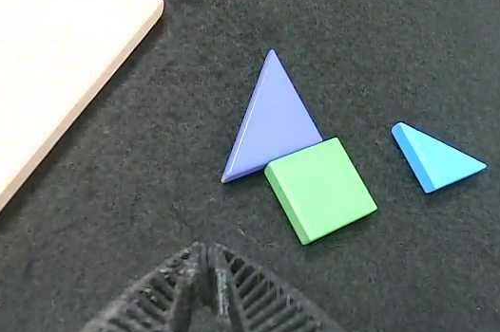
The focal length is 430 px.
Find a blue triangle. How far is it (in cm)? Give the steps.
Location: (433, 158)
Edge pixels: (420, 185), (441, 141)
Span in the image = √((441 − 420)² + (185 − 141)²) = 49 px
True span ≈ 2.3 cm
Distance = focal length × true span ÷ span in the image = 430 × 2.3 ÷ 49 = 20.2 cm
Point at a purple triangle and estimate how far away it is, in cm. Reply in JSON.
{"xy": [276, 121], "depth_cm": 18.1}
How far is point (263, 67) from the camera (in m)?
0.193
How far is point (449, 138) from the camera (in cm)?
21.1
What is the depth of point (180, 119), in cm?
17.7
